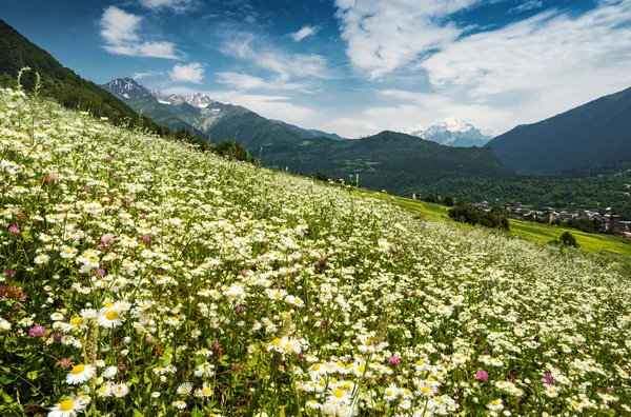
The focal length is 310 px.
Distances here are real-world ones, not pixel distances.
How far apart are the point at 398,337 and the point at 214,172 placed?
908cm

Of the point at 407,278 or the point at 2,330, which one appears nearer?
the point at 2,330

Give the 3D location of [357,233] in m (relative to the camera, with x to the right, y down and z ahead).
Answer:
(1.13, 0.67, 8.52)

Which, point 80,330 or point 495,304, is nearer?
point 80,330

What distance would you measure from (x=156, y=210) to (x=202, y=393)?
3.97 metres

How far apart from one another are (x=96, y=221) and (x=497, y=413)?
5.90 m

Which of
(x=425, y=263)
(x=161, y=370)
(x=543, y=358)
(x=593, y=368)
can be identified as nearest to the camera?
(x=161, y=370)

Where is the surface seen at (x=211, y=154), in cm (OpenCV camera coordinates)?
(-570, -298, 1719)

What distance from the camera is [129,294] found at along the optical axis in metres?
3.44

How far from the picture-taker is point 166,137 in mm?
19641

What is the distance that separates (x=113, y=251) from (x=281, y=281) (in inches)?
96.6

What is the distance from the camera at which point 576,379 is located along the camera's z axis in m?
4.89

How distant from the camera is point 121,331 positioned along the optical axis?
3330 mm

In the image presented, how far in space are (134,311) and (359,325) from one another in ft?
9.66

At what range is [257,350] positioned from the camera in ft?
12.4

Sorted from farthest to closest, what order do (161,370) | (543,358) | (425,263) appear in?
(425,263) > (543,358) > (161,370)

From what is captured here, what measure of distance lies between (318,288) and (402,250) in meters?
5.07

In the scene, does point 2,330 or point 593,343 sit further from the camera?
point 593,343

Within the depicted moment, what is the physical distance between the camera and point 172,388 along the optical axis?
2957mm

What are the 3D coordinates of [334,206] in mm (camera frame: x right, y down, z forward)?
(689, -56, 11062)

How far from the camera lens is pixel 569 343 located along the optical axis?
243 inches

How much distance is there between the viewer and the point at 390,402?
3330 mm

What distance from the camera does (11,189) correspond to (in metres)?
4.34
